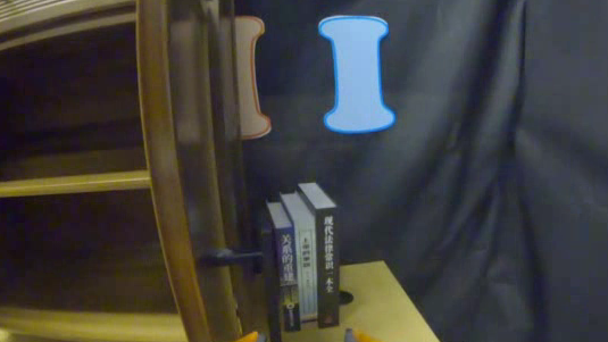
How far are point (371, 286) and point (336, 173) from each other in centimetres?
30.7

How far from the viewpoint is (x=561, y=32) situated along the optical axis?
638mm

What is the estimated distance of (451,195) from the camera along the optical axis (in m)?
0.877

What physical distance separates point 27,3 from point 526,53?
3.313ft

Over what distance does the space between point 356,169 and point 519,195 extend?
45.5 centimetres

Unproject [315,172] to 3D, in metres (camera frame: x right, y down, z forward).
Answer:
(0.026, 0.003, 0.832)

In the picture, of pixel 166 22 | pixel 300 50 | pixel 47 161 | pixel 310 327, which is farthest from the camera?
pixel 300 50

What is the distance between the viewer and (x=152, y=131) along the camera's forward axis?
0.124m

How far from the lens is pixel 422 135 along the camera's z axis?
0.822 meters

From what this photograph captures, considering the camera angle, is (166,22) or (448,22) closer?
(166,22)

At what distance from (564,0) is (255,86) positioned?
0.773 metres

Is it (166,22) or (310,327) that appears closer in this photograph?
(166,22)

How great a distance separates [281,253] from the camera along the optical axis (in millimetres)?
609

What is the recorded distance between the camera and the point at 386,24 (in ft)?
2.507

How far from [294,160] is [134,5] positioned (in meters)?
0.551

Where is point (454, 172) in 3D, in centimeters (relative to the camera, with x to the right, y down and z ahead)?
(37.4, 0.1, 85.4)

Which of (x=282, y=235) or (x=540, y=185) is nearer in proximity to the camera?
(x=282, y=235)

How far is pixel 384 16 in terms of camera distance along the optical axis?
0.760 metres

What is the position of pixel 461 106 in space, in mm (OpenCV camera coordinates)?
(378, -179, 804)

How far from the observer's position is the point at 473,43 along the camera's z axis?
30.00 inches

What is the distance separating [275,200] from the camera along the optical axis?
839 mm

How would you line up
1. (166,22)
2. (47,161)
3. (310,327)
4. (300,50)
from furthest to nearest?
1. (300,50)
2. (310,327)
3. (47,161)
4. (166,22)

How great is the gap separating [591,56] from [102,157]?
99.3 centimetres
